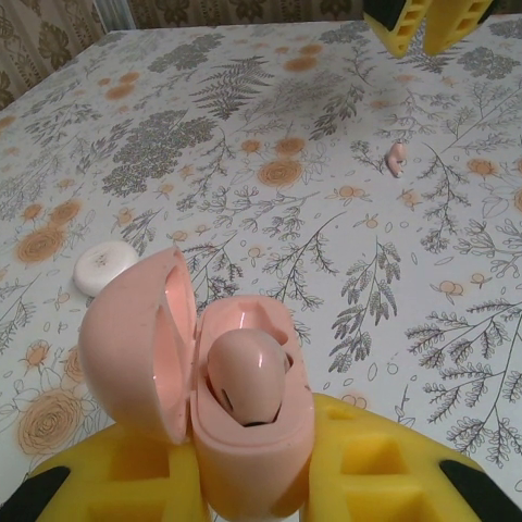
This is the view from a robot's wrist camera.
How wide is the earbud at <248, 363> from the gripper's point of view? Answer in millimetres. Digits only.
12
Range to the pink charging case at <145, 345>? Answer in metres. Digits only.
0.063
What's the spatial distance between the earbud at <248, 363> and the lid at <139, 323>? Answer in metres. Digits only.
0.018
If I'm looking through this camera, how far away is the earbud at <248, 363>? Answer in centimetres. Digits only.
6.7
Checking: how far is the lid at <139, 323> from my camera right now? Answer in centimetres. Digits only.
6.6
